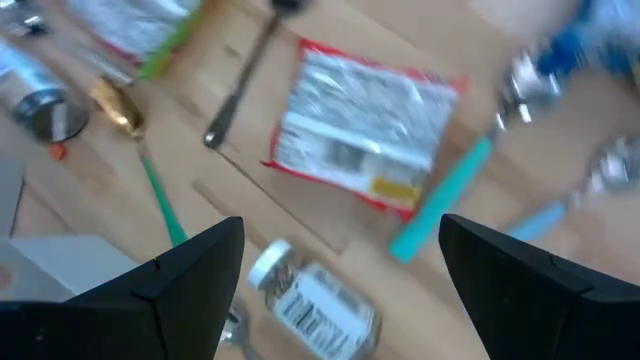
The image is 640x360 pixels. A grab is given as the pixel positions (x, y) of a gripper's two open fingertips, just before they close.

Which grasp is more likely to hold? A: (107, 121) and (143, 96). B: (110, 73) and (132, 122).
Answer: A

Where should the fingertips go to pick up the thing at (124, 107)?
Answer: [[106, 123], [147, 98]]

